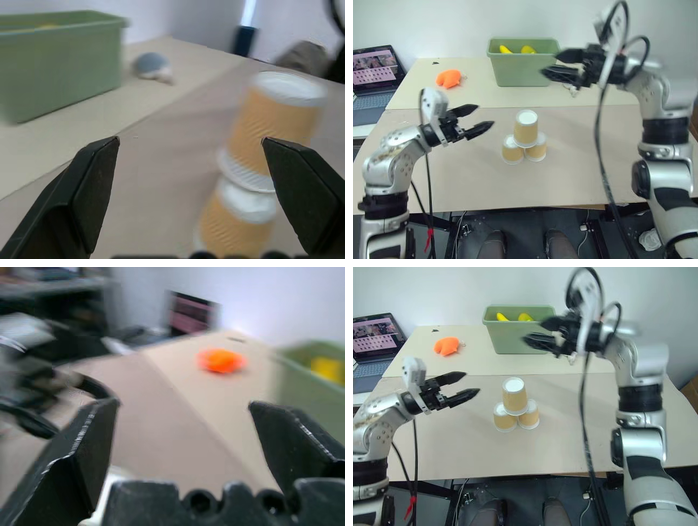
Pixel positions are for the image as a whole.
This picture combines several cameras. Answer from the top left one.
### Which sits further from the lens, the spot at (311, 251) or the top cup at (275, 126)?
the top cup at (275, 126)

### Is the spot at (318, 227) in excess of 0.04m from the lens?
yes

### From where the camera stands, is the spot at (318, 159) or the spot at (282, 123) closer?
the spot at (318, 159)

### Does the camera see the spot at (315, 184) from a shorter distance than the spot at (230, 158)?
yes

